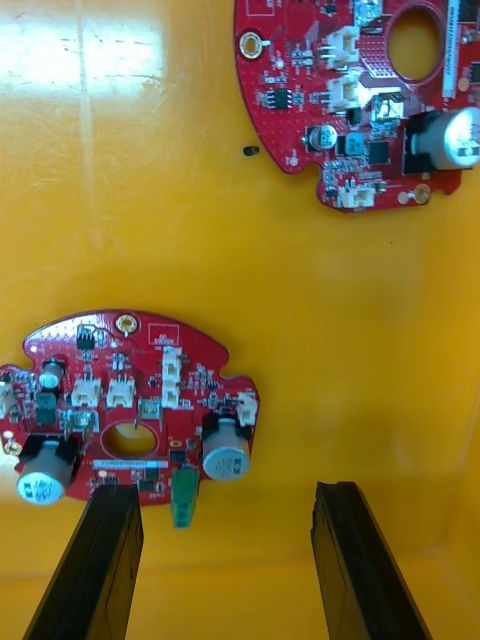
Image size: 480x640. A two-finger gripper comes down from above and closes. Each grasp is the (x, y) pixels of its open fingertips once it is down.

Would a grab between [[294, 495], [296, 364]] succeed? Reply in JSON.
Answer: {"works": false, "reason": "misses"}

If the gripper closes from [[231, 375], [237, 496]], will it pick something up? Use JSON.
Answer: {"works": true}

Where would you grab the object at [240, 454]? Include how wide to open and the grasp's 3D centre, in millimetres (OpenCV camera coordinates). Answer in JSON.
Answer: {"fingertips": [[171, 447], [279, 434]], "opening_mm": 40, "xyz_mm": [-2, 48, 144]}

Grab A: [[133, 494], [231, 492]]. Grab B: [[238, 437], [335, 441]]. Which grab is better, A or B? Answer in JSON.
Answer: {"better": "A", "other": "misses"}

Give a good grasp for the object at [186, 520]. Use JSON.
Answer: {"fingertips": [[142, 494], [224, 490]]}

